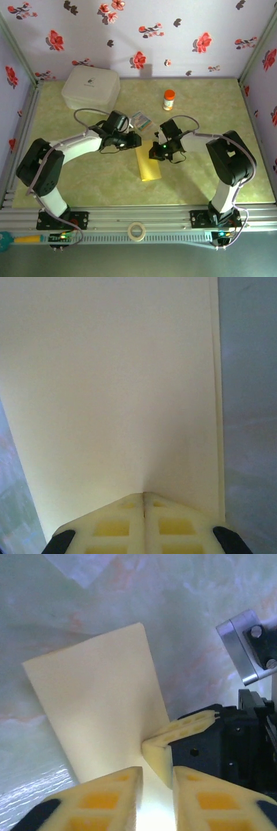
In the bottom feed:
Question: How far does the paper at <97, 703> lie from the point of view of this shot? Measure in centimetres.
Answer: 15.8

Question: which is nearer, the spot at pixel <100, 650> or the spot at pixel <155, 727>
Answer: spot at pixel <100, 650>

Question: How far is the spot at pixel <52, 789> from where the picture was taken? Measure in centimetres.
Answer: 14.8

